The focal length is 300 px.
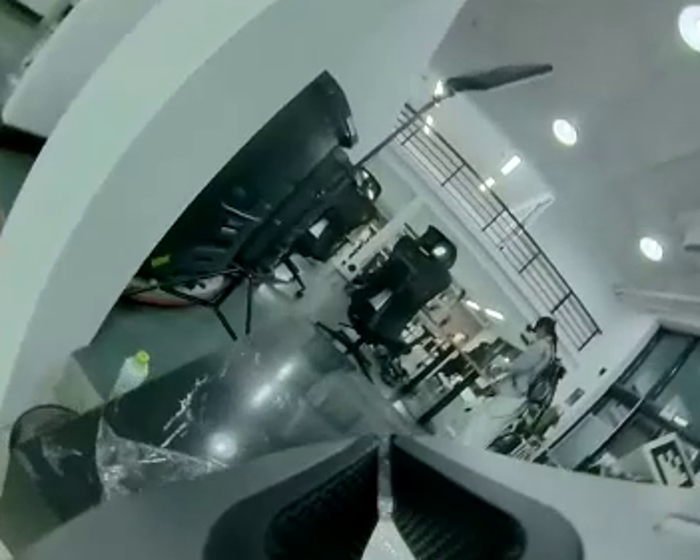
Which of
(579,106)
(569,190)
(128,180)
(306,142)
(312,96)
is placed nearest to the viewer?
(128,180)

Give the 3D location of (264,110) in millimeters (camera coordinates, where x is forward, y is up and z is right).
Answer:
(547, 335, -174)

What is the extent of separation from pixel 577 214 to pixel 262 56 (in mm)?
7392

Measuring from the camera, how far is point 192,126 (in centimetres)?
44.5

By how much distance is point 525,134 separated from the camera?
5.417m

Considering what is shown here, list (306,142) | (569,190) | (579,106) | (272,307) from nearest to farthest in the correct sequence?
(306,142) → (272,307) → (579,106) → (569,190)

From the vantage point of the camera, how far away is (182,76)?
1.183ft

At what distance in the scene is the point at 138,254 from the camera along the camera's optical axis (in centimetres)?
59.7

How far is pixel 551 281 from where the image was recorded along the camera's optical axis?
5.712 metres

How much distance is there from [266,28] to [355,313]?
1.745 metres

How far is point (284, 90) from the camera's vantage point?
536mm

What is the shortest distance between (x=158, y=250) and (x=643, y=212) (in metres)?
7.012

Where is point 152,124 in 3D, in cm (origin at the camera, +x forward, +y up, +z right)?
(38.1, 22.9, -29.5)

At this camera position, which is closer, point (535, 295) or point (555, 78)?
point (555, 78)

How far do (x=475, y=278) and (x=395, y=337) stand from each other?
15.409 ft

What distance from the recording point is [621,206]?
14.767 feet

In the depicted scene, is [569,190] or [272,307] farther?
[569,190]

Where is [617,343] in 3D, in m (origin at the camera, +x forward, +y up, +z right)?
(4.819, -1.331, 5.564)

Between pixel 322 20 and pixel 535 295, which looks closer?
pixel 322 20

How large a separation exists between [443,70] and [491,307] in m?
5.615

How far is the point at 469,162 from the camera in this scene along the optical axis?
6040 mm

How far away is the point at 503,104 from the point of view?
210.51 inches

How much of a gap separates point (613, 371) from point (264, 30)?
7.055m
